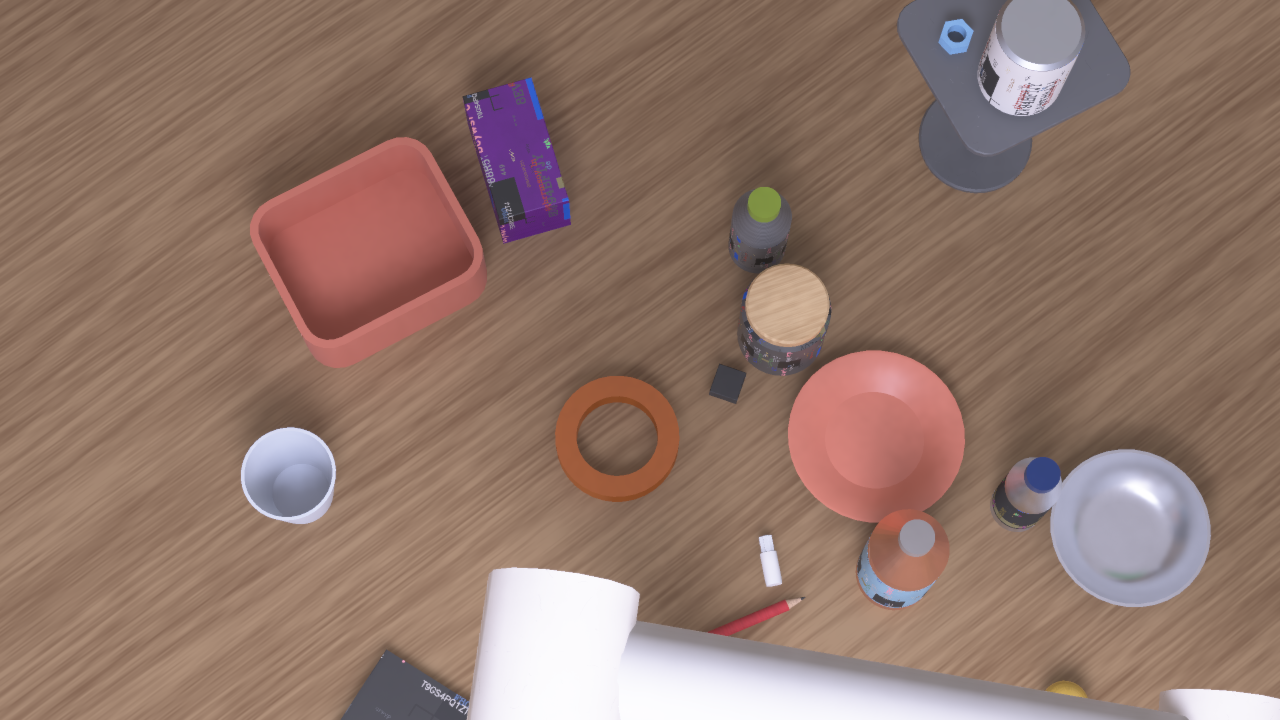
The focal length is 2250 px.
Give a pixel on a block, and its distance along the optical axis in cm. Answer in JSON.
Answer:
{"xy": [727, 383], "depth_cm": 211.0}

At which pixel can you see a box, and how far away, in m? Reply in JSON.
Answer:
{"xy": [517, 160], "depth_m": 2.105}

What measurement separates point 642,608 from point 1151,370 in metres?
0.533

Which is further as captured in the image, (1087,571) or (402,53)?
(402,53)

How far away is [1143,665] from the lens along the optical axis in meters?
2.058

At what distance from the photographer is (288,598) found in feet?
6.793

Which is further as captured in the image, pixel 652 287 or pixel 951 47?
pixel 652 287

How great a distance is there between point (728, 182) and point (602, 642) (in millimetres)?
888

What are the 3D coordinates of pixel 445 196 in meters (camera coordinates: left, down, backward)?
(0.182, -0.153, -2.101)

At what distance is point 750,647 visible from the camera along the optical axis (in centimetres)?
142.6

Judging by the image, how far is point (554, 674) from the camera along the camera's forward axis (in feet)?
4.434

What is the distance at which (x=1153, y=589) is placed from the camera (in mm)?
2057

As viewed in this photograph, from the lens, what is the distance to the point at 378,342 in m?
2.107

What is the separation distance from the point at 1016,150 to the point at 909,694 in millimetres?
866

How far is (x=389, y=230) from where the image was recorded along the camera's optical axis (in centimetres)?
216.0

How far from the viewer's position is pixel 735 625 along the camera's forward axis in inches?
80.91

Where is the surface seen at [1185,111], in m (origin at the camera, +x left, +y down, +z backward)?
(-0.533, -0.243, -2.199)

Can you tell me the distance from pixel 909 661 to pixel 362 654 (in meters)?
0.501

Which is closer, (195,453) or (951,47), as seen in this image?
(951,47)
